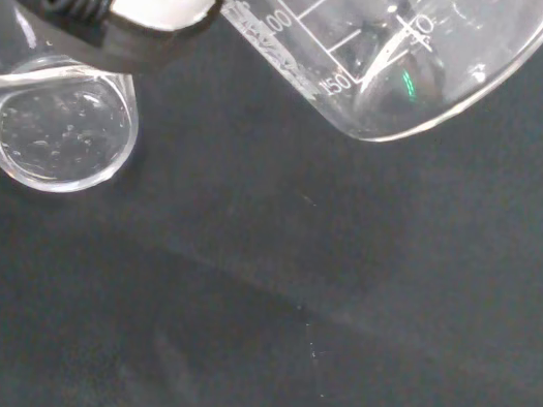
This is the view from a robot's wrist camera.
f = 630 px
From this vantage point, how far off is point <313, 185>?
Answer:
291 millimeters.
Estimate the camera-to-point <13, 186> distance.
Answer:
271 millimeters.
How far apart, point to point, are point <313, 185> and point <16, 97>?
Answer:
139 millimeters.
